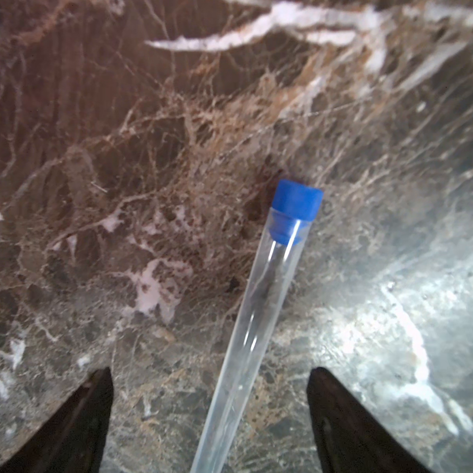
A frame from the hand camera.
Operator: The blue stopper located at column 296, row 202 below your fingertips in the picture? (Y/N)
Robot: N
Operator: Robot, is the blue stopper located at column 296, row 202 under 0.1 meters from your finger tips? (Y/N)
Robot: Y
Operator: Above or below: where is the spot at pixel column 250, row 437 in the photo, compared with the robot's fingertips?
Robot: below
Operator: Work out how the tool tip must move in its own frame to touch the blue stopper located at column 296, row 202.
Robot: 0.032 meters to the right, 0.053 meters up and 0.027 meters forward
